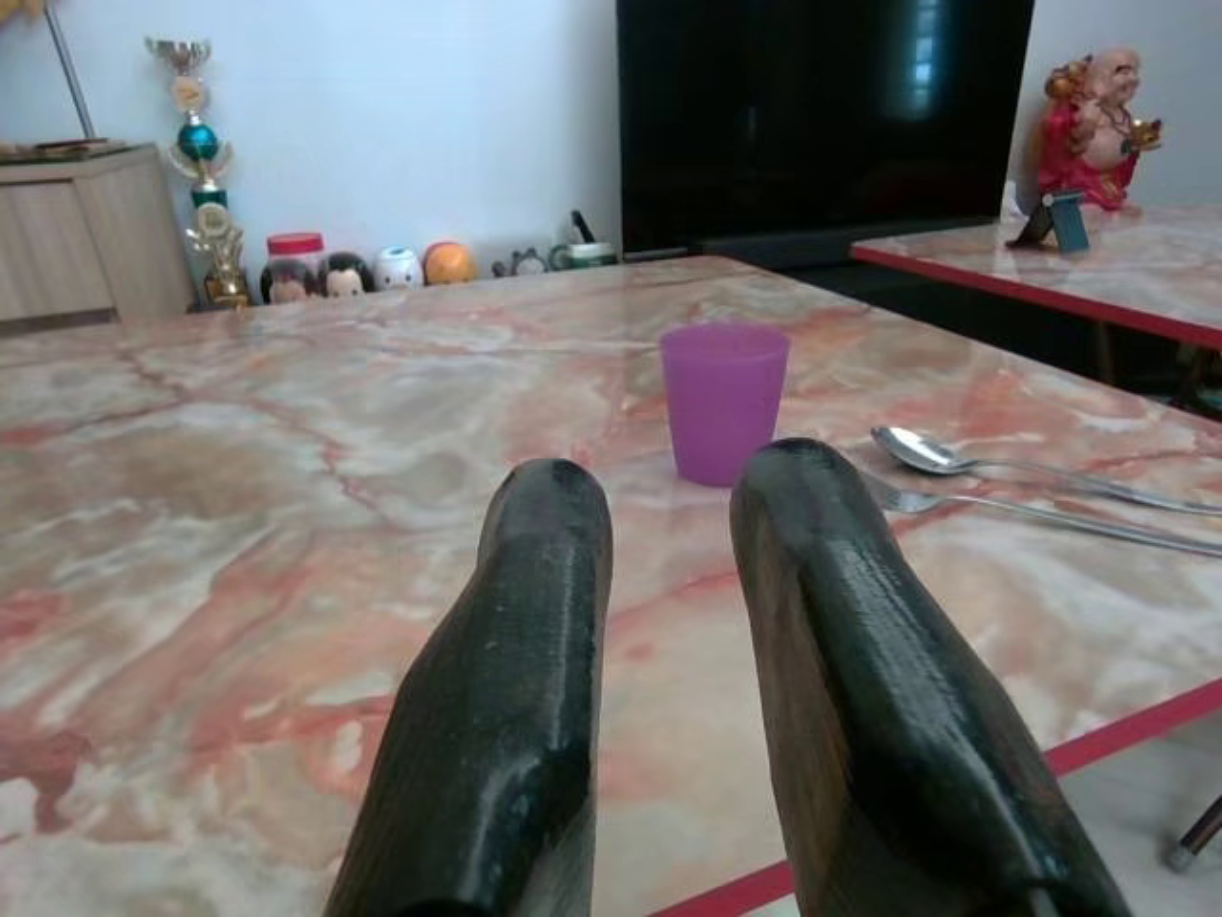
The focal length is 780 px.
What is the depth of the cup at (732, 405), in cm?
43.7
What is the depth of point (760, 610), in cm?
9.1
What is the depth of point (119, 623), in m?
0.36
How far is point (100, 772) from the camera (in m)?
0.28
